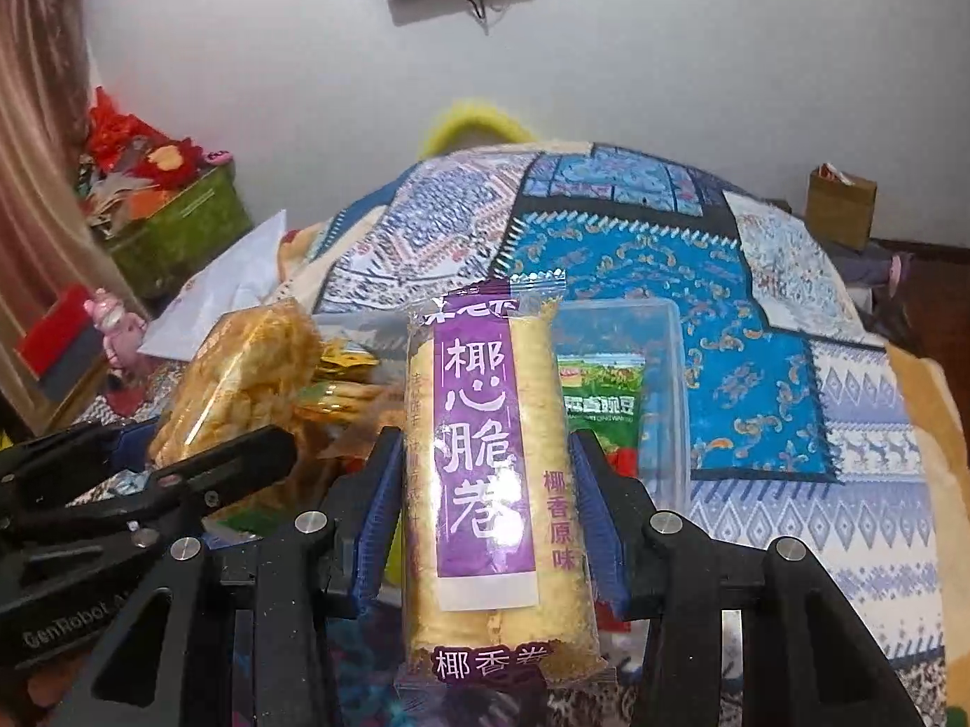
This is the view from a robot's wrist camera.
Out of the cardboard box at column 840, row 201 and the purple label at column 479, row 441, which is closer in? The purple label is nearer the lens.
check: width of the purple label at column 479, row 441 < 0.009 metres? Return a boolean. false
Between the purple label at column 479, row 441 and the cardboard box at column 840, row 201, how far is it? Straight line: 120.1 centimetres.
